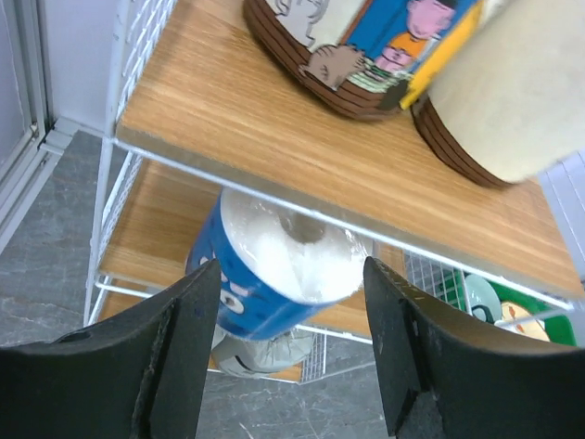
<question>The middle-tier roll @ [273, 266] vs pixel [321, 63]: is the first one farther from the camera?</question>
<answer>Yes.</answer>
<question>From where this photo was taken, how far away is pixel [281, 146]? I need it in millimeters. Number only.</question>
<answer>166</answer>
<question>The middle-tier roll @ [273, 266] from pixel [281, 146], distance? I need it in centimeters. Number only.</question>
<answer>7.3</answer>
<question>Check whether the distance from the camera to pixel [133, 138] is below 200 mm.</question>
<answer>Yes.</answer>
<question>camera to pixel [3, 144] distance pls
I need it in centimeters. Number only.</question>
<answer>50.8</answer>
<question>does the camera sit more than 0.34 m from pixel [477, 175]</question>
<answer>No.</answer>
